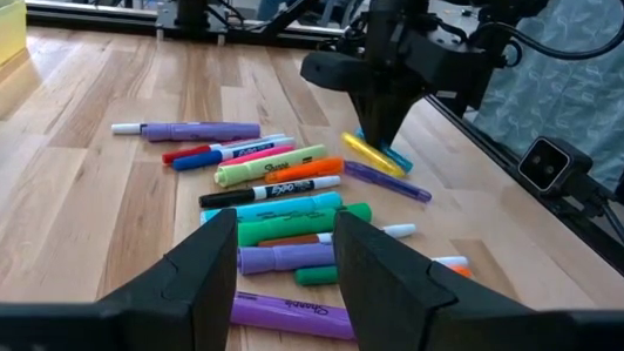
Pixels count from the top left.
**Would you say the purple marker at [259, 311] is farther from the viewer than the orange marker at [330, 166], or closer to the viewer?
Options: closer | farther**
closer

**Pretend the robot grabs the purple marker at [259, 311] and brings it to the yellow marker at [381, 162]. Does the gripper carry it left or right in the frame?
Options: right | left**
right

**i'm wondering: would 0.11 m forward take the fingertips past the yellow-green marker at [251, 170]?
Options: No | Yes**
No

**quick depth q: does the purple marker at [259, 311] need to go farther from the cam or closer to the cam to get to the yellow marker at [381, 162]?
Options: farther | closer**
farther

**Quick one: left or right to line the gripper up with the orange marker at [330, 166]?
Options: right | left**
right

